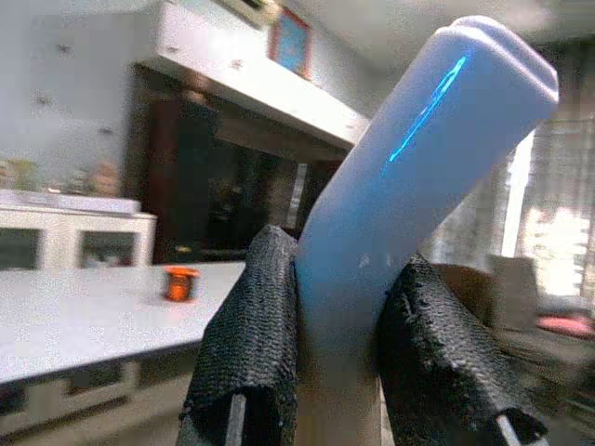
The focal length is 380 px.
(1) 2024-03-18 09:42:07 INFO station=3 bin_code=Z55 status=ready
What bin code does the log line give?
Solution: The bin code in the log line is Z55.
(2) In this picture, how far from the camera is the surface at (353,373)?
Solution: Roughly 7.8 cm.
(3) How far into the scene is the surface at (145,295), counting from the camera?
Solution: Roughly 92.5 cm.
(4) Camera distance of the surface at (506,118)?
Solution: Roughly 6.5 cm.
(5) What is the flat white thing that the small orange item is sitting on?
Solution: It looks like a white table or countertop.
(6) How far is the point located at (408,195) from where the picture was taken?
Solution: Roughly 6.7 cm.
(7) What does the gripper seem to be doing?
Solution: It seems to be holding up a long, pale, smooth object between its two fingers.
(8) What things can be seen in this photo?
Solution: Gripper fingers, a pale smooth object, a white table, a small orange and black item, cabinets, a framed picture, curtains
